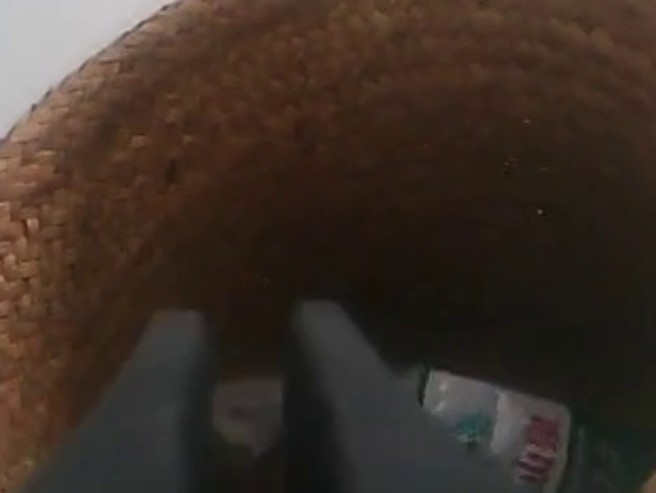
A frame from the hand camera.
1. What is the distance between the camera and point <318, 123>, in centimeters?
40.7
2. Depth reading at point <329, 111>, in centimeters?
40.3
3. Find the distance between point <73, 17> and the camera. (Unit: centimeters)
35.8
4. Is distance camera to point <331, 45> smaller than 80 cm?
yep
